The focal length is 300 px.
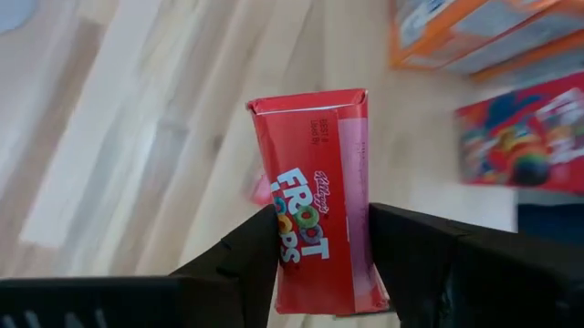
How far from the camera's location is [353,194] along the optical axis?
0.093m

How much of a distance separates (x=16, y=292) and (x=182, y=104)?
36.7 centimetres

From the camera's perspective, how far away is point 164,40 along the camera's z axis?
1.219 feet

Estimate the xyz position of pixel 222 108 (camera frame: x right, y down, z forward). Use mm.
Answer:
(-94, -75, 384)

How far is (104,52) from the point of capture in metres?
0.355

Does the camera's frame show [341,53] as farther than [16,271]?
No

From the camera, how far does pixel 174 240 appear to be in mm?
367

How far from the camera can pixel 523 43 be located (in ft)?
0.679

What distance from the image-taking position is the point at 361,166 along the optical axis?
9.2 cm

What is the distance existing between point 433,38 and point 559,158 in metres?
0.117

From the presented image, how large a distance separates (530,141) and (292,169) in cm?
21.4

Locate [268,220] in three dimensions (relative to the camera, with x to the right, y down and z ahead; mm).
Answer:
(-8, 16, 88)

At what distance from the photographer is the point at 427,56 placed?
0.227m

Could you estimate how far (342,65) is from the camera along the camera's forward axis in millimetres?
259

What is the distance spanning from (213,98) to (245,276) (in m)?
0.353

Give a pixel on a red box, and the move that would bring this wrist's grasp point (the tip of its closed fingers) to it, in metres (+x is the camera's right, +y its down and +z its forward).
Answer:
(318, 195), offset (-0.002, -0.010, -0.016)

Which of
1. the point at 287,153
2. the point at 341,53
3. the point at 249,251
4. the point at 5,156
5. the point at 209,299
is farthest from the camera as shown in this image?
the point at 5,156

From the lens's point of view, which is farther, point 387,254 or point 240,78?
point 240,78
